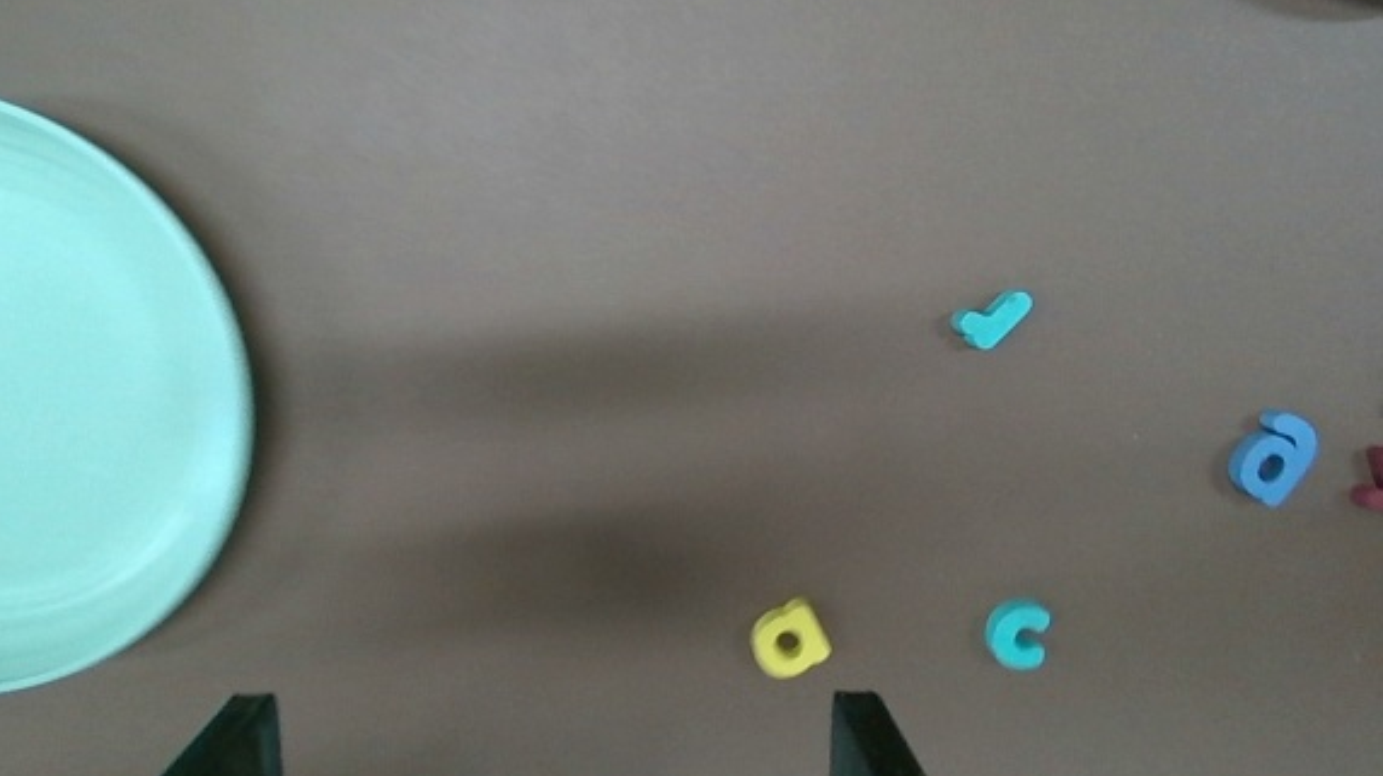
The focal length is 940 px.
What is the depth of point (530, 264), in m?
0.33
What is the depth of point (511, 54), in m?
0.32
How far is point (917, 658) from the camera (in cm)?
35.9
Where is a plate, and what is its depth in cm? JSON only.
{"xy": [47, 409], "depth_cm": 31.6}
